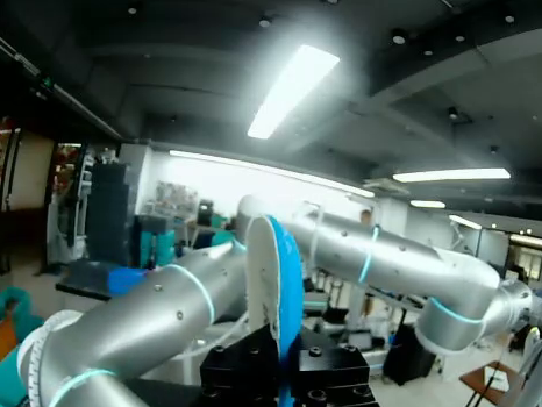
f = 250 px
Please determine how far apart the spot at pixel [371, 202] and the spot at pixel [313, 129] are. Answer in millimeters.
About 2661 millimeters, straight-line.

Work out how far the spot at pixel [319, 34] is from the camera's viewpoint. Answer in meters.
I'd say 1.891 meters.

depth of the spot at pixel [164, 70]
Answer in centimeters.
Looks like 290.0 centimeters.

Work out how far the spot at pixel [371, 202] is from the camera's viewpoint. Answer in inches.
Its depth is about 209.1 inches.

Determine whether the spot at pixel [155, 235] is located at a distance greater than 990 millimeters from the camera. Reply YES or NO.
YES.

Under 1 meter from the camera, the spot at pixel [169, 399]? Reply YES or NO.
YES.

